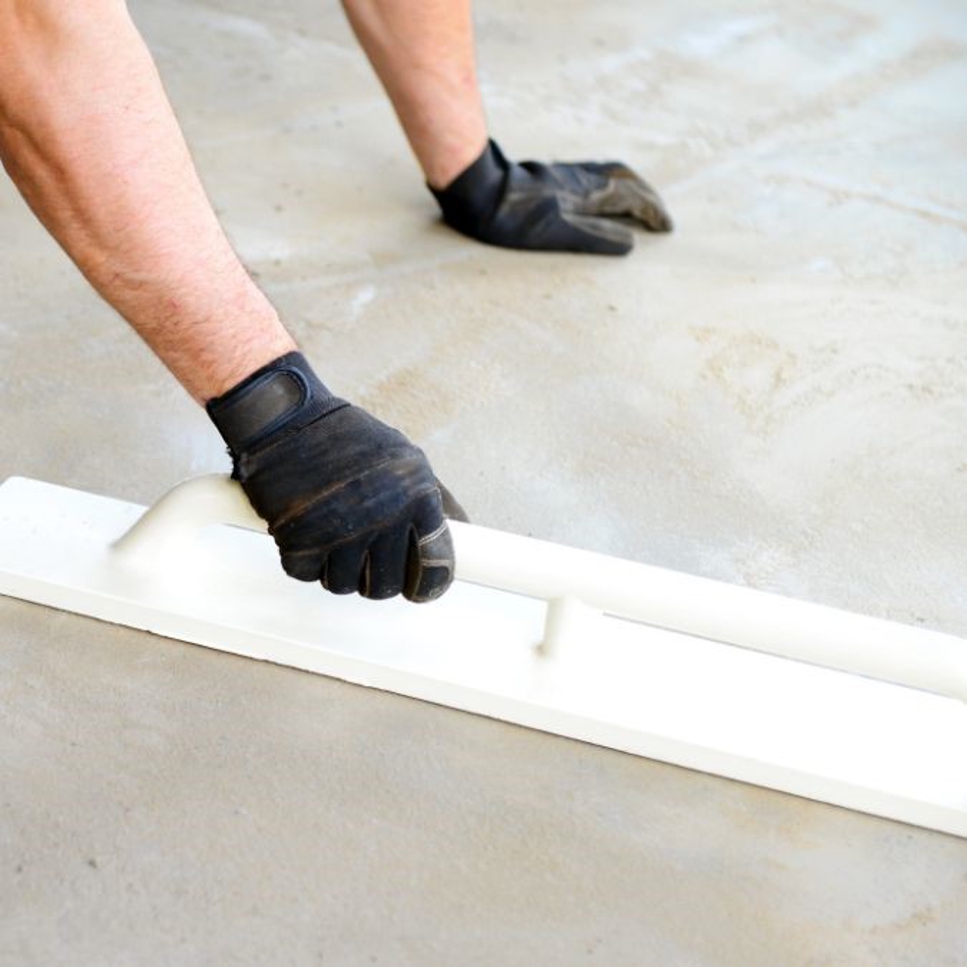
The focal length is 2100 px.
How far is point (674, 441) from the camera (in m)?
1.697
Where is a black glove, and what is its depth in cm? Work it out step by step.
Position in the image: (335, 487)
Edges: (238, 384), (439, 596)
Apparent span = sqrt((439 - 238)**2 + (596 - 384)**2) = 292 px
Actual span ~ 18.5 cm
Distance from the camera = focal length * actual span / apparent span = 2100 * 18.5 / 292 = 133.0 cm
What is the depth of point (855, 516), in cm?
162.1
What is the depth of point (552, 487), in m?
1.622
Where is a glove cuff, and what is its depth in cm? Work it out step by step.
Position in the image: (271, 404)
Edges: (217, 427), (321, 383)
Apparent span = sqrt((321 - 217)**2 + (427 - 383)**2) = 113 px
Actual span ~ 7.3 cm
Distance from the camera = focal length * actual span / apparent span = 2100 * 7.3 / 113 = 135.7 cm
